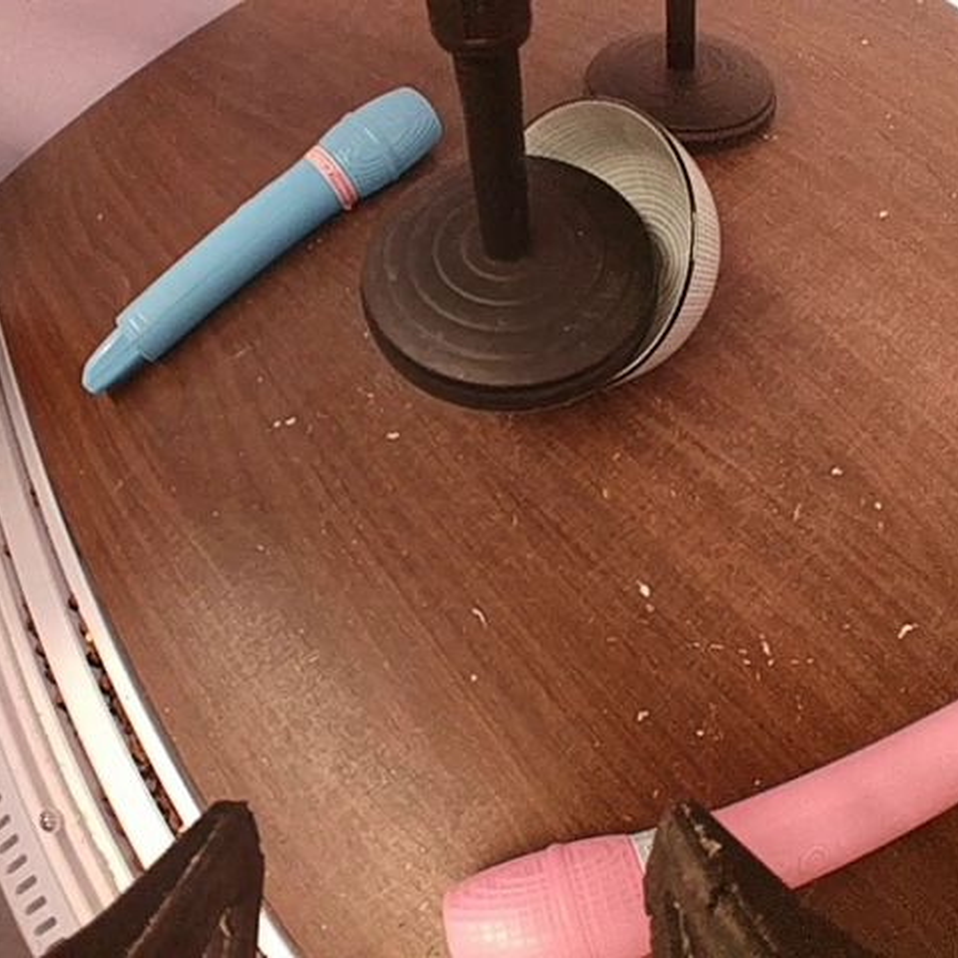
Should the end effector go left or right so it's aligned with the pink microphone? Return JSON.
=> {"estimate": "right"}
The stand at pixel (703, 88) closer than 59 centimetres to the fingertips? Return JSON.
=> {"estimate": true}
camera to the pink microphone distance pls
Report lengths in centimeters. Return JSON.
=> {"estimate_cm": 16.2}
Using the camera on the wrist, should the hand be nudged up or down to point right at the pink microphone? Return JSON.
=> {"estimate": "down"}
